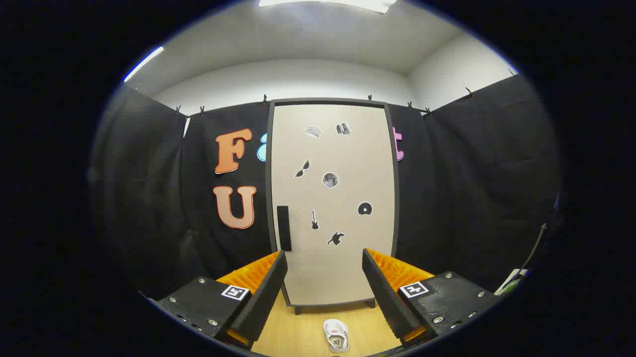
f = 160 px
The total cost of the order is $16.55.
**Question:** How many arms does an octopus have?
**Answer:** Eight arms

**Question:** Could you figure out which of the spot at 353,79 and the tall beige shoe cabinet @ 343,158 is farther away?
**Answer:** the spot at 353,79

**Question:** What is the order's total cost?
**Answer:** The order's total cost is $16.55.

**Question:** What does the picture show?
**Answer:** A gripper faces a tall beige cabinet door with stickers on it, with black curtains and colourful letters around it and a white shoe on the floor.

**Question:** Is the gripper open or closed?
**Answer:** The gripper is open.

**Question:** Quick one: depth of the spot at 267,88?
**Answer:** 1.050m

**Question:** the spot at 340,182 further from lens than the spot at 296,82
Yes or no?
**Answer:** no

